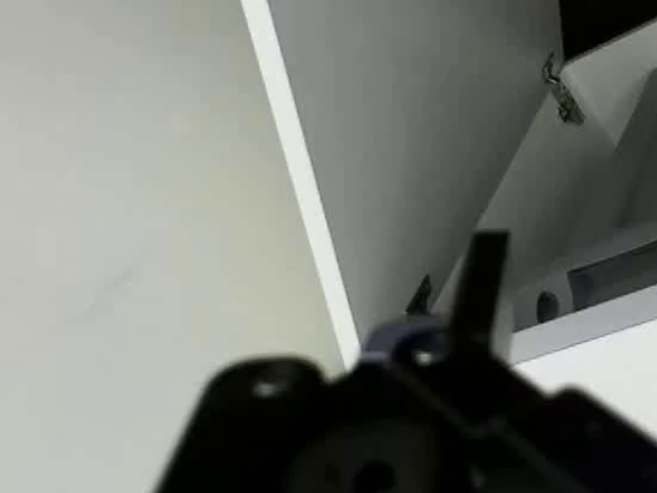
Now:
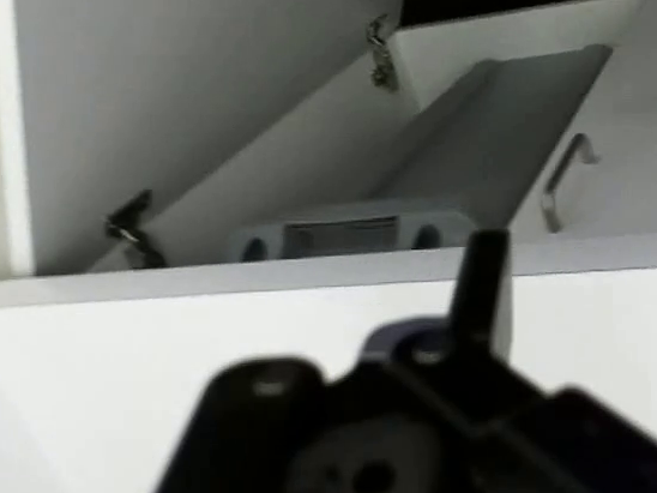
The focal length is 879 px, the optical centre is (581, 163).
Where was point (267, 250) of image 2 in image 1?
[559, 302]
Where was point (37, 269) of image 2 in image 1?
hidden
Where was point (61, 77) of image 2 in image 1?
[346, 191]
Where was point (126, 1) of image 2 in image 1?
[374, 106]
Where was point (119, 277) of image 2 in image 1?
hidden
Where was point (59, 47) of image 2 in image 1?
[339, 164]
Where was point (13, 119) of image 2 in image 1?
[321, 241]
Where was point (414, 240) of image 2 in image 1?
out of view
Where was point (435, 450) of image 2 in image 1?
on the gripper
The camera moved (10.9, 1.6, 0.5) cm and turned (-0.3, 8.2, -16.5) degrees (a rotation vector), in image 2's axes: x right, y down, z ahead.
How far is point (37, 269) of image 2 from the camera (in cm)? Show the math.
Match in image 1: hidden, so can't triangulate
Depth by eye ~ 71.5 cm
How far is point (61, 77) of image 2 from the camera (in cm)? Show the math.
Match in image 1: (346, 191)
Lens distortion: small
With the camera's turn undone = (346, 191) rotated by (0.3, -8.2, 16.5) degrees = (209, 98)
Shift in x = 209 - 61 = 148 px
Pixels from centre = 209 - 581 = -372 px
Depth = (focal length * move right - pixels from centre * move ahead) / shift = (879 * 10.9 - (-372) * 0.5) / 148 = (9581.1 - (-186)) / 148 = 9767.1 / 148 = 66.0 cm
